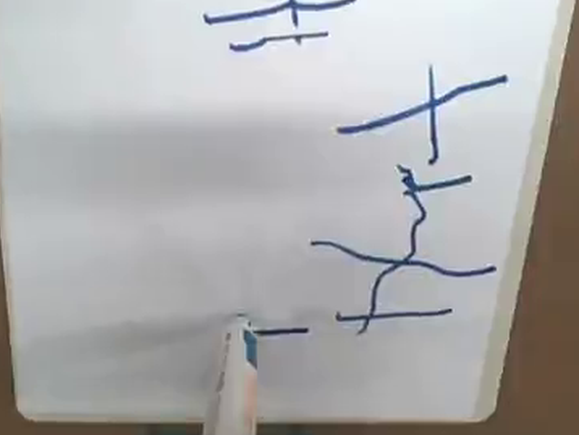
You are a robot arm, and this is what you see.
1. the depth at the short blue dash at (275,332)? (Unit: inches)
about 10.7 inches
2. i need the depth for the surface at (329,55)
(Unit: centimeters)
about 24.3 centimeters
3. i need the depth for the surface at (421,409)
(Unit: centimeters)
about 29.2 centimeters
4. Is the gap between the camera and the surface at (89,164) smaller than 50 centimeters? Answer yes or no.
yes
